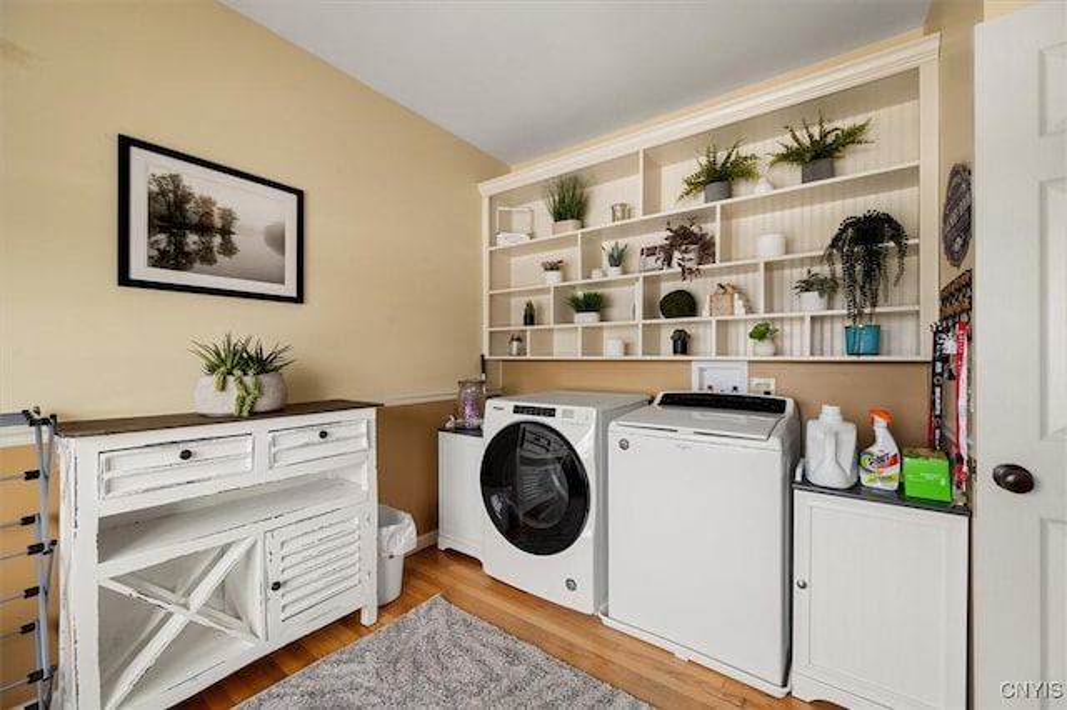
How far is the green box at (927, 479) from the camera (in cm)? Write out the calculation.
Edge pixels: (927, 448), (927, 501)
True size ≈ 16.2 cm
Size in the image = 501 - 448 = 53 px
Focal length ≈ 420 px
Depth = focal length × true size / size in the image = 420 × 16.2 / 53 = 128.4 cm
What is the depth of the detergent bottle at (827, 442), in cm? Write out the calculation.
Edge pixels: (829, 404), (831, 489)
True size ≈ 29.3 cm
Size in the image = √((831 - 829)² + (489 - 404)²) = 85 px
Depth = focal length × true size / size in the image = 420 × 29.3 / 85 = 144.8 cm
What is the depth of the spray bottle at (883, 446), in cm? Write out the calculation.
Edge pixels: (880, 409), (879, 490)
True size ≈ 26.8 cm
Size in the image = √((880 - 879)² + (490 - 409)²) = 81 px
Depth = focal length × true size / size in the image = 420 × 26.8 / 81 = 139.0 cm
